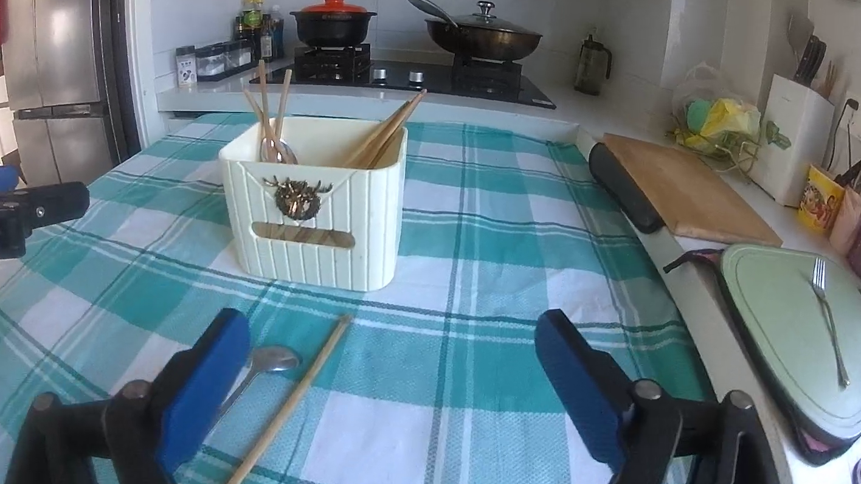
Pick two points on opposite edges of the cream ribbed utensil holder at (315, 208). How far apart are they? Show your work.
Physical size ≈ 15.6 cm
Opposite edges: (226, 196), (402, 208)
Size in pixels = √((402 - 226)² + (208 - 196)²) = 176 px
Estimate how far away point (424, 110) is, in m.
0.750
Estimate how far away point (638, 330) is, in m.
0.291
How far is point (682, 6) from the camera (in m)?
0.581
